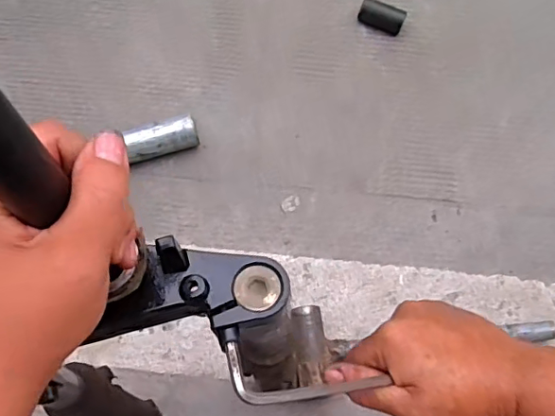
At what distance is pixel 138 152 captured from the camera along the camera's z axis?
661mm

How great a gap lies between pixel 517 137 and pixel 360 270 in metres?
0.261

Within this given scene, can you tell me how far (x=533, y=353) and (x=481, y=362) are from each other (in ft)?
0.098

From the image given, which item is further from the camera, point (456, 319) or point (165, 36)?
point (165, 36)

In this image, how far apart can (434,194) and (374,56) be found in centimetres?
20.4

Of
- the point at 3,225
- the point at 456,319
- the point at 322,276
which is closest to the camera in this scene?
the point at 3,225

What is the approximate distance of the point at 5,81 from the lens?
0.710 meters

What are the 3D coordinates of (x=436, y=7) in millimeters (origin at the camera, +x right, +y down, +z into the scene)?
(213, -271, 779)

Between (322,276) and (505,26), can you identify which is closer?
(322,276)

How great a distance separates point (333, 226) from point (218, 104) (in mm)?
215

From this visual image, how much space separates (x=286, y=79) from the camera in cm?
72.7

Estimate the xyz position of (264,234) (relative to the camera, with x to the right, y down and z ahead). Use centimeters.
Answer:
(-1.8, 3.4, 67.7)

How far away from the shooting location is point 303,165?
70.2 centimetres

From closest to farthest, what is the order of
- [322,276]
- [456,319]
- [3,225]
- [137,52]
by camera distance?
[3,225] → [456,319] → [322,276] → [137,52]

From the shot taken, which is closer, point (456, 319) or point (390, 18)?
point (456, 319)

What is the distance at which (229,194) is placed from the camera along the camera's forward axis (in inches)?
27.19

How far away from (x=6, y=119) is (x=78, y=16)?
0.647 meters

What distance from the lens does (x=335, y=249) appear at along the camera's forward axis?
674mm

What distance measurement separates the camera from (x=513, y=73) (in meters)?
0.731

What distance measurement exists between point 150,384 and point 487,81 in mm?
558

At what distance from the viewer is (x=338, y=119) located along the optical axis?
71.8 cm

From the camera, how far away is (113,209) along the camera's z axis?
8.48 inches

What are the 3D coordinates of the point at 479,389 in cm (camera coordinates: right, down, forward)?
(11.5, 10.4, 32.0)
